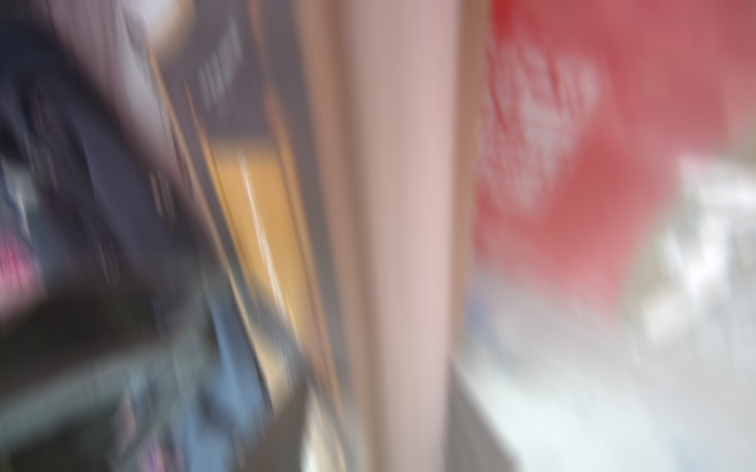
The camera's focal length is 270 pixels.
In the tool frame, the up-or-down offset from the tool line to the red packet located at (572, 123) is 8.0 cm up.
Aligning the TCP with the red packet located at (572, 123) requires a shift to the right.
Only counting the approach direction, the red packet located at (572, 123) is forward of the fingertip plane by 0.8 cm.
